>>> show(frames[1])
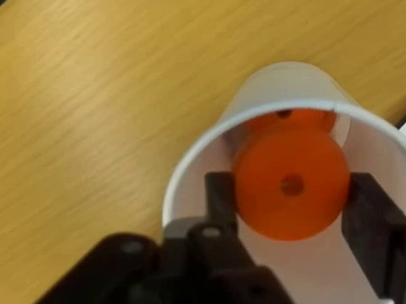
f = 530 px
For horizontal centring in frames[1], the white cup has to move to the left.
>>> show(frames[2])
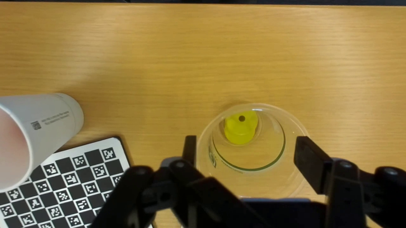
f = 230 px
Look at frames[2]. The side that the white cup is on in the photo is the left.
